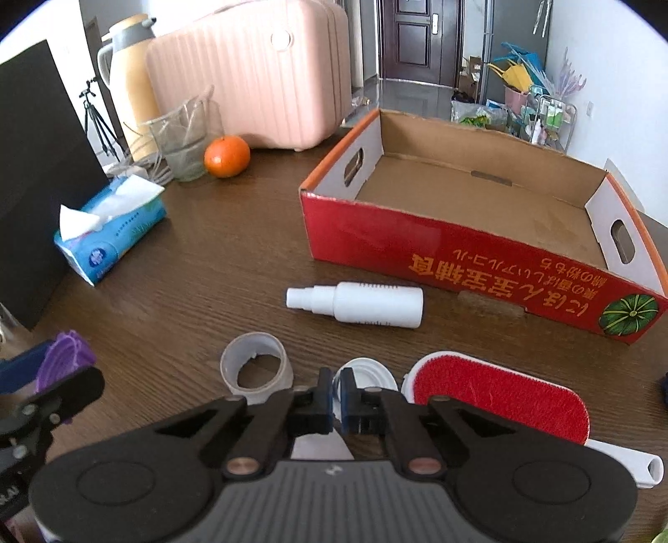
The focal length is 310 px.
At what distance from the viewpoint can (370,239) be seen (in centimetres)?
22.7

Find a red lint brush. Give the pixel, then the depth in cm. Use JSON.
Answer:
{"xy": [496, 396], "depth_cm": 15.5}

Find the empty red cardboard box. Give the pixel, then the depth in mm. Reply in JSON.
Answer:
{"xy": [459, 259], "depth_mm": 208}

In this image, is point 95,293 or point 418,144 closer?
point 95,293

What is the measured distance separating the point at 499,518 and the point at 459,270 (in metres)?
0.20

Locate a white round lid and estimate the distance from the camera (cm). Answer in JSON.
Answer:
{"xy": [370, 371], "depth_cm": 17.3}

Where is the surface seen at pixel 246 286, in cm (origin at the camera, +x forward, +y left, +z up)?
(25.8, 7.6, 1.3)

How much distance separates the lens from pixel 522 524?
0.113 feet

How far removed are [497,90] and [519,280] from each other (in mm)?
2788

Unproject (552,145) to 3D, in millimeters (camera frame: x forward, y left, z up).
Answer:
(1337, -1288, 924)

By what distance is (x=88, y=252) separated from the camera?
0.829 ft

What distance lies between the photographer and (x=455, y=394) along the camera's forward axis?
160mm

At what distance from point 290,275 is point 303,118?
237 mm

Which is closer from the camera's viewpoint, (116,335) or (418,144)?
(116,335)

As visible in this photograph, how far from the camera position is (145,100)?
392mm

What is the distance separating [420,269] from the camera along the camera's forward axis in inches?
9.18

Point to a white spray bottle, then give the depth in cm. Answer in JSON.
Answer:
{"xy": [358, 302], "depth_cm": 21.1}

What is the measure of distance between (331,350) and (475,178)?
0.980 feet

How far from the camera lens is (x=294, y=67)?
298mm

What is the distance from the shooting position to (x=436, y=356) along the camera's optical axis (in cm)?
17.9

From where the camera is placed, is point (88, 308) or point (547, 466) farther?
point (88, 308)
